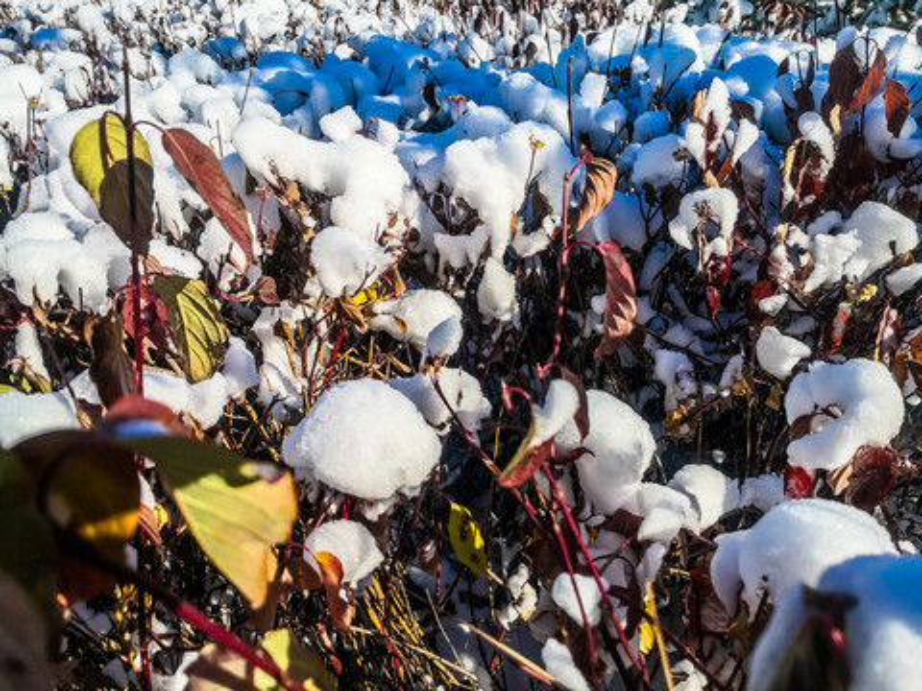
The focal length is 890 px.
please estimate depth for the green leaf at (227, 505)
29.4 cm.
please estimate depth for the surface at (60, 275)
63.8 cm.
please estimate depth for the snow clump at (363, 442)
44.9 cm.
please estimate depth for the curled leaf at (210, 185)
42.0 cm.
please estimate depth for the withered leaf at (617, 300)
48.6 cm.
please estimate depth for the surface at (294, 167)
67.7 cm.
